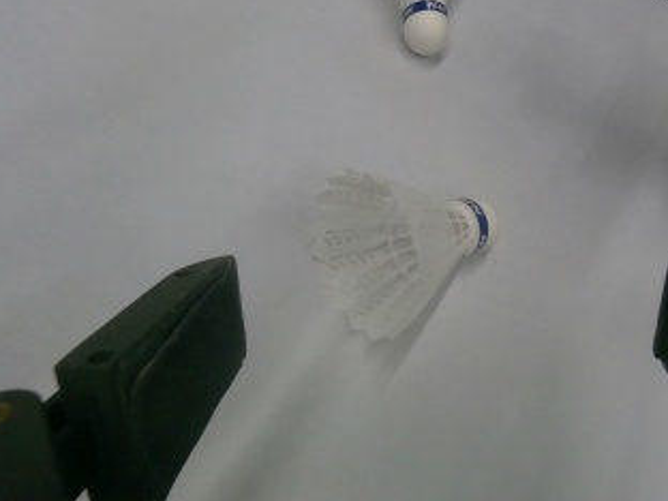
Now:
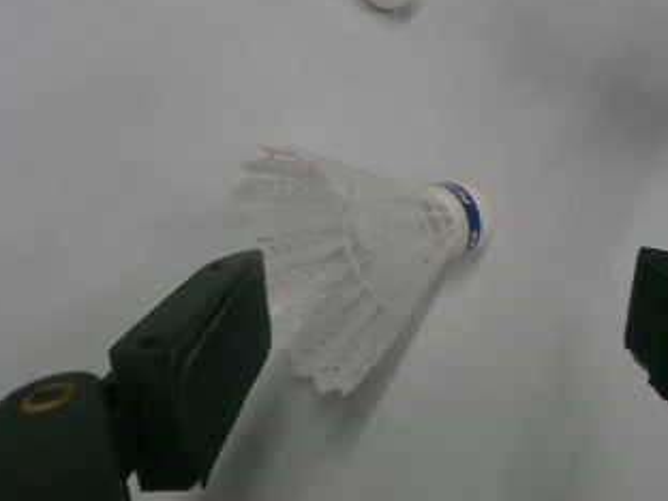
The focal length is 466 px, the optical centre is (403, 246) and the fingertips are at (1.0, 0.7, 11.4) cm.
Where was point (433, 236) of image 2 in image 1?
[455, 237]
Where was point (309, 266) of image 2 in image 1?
[362, 253]
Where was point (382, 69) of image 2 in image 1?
[418, 104]
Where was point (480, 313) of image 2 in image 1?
[485, 296]
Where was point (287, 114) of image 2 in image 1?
[348, 138]
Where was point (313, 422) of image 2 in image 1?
[362, 361]
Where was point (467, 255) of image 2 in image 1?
[477, 252]
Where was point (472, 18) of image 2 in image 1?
[491, 62]
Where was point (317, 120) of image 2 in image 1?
[369, 143]
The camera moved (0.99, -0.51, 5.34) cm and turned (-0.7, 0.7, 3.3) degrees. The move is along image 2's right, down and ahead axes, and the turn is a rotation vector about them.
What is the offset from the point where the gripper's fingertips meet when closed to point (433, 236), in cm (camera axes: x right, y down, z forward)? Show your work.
Same point in image 1: (455, 237)
Lens distortion: small
Corrected for the turn = (455, 237) rotated by (0.7, -0.7, -3.3) degrees = (448, 229)
Shift in x = 448 - 433 = 15 px
Pixels from centre = 448 - 403 = 45 px
Depth = (focal length · move right - pixels from centre · move ahead) / shift = (466 · 0.99 - 45 · 5.34) / 15 = (461.34 - 240.3) / 15 = 221.04 / 15 = 14.7 cm
Right of the camera = (x - centre x) · depth / focal length = (433 - 403) · 14.7 / 466 = 0.9 cm
Down from the camera = (y - centre y) · depth / focal length = (236 - 246) · 14.7 / 466 = -0.3 cm
Offset = (right, down, depth) - fingertips = (0.9, -0.3, 14.7) - (1.0, 0.7, 11.4) = (-0.1, -1.0, 3.3) cm
Between the fingers? no
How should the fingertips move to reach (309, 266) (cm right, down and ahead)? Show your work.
Same point in image 1: (362, 253)
Lens distortion: small
Corrected for the turn = (362, 253) rotated by (0.7, -0.7, -3.3) degrees = (357, 250)
Shift in x = 357 - 309 = 48 px
Pixels from centre = 357 - 403 = -46 px
Depth = (focal length · move right - pixels from centre · move ahead) / shift = (466 · 0.99 - (-46) · 5.34) / 48 = (461.34 - (-245.64)) / 48 = 706.98 / 48 = 14.7 cm
Right of the camera = (x - centre x) · depth / focal length = (309 - 403) · 14.7 / 466 = -3.0 cm
Down from the camera = (y - centre y) · depth / focal length = (266 - 246) · 14.7 / 466 = 0.6 cm
Offset = (right, down, depth) - fingertips = (-3.0, 0.6, 14.7) - (1.0, 0.7, 11.4) = (-4.0, -0.1, 3.3) cm
Between the fingers? no
